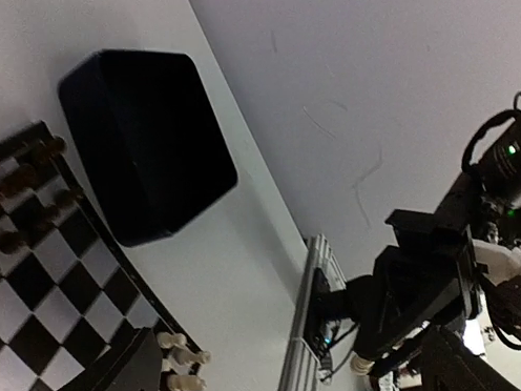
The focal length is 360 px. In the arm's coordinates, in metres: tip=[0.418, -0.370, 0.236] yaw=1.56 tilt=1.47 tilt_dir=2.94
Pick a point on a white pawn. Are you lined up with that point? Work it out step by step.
White pawn: pixel (176, 383)
Going straight down, the gripper lands at: (4, 369)
Offset right in the image ≈ 0.141 m
Offset up in the image ≈ 0.054 m (measured in the arm's xy plane; from this camera angle, the point appears below the landing spot)
Image right, in the arm's axes = (cos(yaw), sin(yaw)) = (cos(1.56), sin(1.56)) = (0.011, 1.000)
Image up, in the arm's axes = (-sin(yaw), cos(yaw)) = (-1.000, 0.011)
Move = offset right * image right + offset up * image up = 0.141 * (0.011, 1.000) + 0.054 * (-1.000, 0.011) = (-0.052, 0.142) m
New position = tip + move = (0.418, -0.370) + (-0.052, 0.142) = (0.366, -0.228) m
Distance to move = sqrt((-0.052)^2 + 0.142^2) = 0.151 m
Lined up (within 0.02 m)? 0.151 >= 0.02, so no
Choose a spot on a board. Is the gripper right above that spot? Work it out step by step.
Board: pixel (66, 296)
Going straight down, the gripper lands at: (4, 369)
Offset right in the image ≈ 0.022 m
Offset up in the image ≈ 0.074 m
Image right, in the arm's axes = (cos(yaw), sin(yaw)) = (cos(1.56), sin(1.56)) = (0.011, 1.000)
Image up, in the arm's axes = (-sin(yaw), cos(yaw)) = (-1.000, 0.011)
Move = offset right * image right + offset up * image up = 0.022 * (0.011, 1.000) + 0.074 * (-1.000, 0.011) = (-0.074, 0.023) m
New position = tip + move = (0.418, -0.370) + (-0.074, 0.023) = (0.344, -0.347) m
Distance to move = sqrt((-0.074)^2 + 0.023^2) = 0.077 m
Lined up (within 0.02 m)? 0.077 >= 0.02, so no
